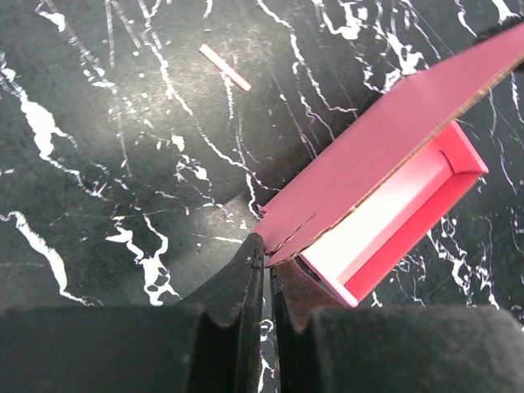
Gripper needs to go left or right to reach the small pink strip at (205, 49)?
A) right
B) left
B) left

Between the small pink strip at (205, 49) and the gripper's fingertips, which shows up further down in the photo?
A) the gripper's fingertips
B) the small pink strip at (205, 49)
A) the gripper's fingertips

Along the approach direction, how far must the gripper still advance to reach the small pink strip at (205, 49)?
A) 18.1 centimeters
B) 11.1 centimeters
B) 11.1 centimeters

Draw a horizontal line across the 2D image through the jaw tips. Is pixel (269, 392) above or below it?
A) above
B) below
B) below

